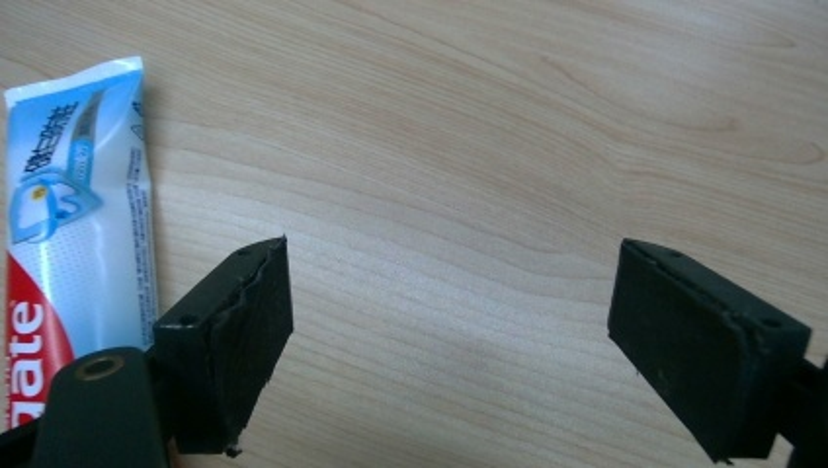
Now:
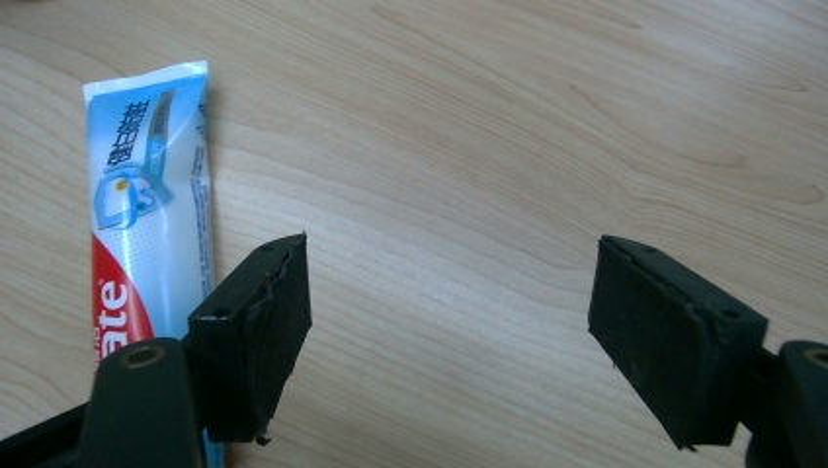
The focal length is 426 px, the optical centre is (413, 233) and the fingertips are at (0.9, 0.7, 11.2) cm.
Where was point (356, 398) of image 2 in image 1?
[323, 415]
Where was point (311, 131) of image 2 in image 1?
[262, 125]
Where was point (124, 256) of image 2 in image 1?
[40, 272]
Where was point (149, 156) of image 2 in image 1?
[72, 160]
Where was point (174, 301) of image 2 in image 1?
[106, 318]
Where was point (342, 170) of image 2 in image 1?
[298, 164]
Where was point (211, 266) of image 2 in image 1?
[152, 277]
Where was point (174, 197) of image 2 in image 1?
[104, 204]
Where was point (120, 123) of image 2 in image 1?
[43, 128]
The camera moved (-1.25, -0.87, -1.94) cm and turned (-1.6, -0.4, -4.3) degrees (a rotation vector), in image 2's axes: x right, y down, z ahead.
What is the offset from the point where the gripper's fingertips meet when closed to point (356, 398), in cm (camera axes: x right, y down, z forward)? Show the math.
Match in image 1: (323, 415)
Lens distortion: small
Without the rotation = (323, 415) rotated by (1.6, 0.4, 4.3) degrees = (314, 394)
Parallax in x = 314 - 356 = -42 px
Pixels from centre = 314 - 413 = -99 px
Depth = (focal length * move right - pixels from centre * move ahead) / parallax = (426 * (-1.25) - (-99) * (-1.94)) / (-42) = (-532.5 - 192.06) / (-42) = -724.56 / (-42) = 17.3 cm
Right of the camera = (x - centre x) * depth / focal length = (356 - 413) * 17.3 / 426 = -2.3 cm
Down from the camera = (y - centre y) * depth / focal length = (398 - 233) * 17.3 / 426 = 6.7 cm
From the fingertips = (right, down, depth) - fingertips = (-2.3, 6.7, 17.3) - (0.9, 0.7, 11.2) = (-3.2, 6.0, 6.1) cm
Between the fingers? no
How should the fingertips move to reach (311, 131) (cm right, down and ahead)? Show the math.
Match in image 1: (262, 125)
Lens distortion: small
Without the rotation = (262, 125) rotated by (1.6, 0.4, 4.3) degrees = (273, 102)
Parallax in x = 273 - 311 = -38 px
Pixels from centre = 273 - 413 = -140 px
Depth = (focal length * move right - pixels from centre * move ahead) / parallax = (426 * (-1.25) - (-140) * (-1.94)) / (-38) = (-532.5 - 271.6) / (-38) = -804.1 / (-38) = 21.2 cm
Right of the camera = (x - centre x) * depth / focal length = (311 - 413) * 21.2 / 426 = -5.1 cm
Down from the camera = (y - centre y) * depth / focal length = (131 - 233) * 21.2 / 426 = -5.1 cm
From the fingertips = (right, down, depth) - fingertips = (-5.1, -5.1, 21.2) - (0.9, 0.7, 11.2) = (-6.0, -5.8, 10.0) cm
Between the fingers? no
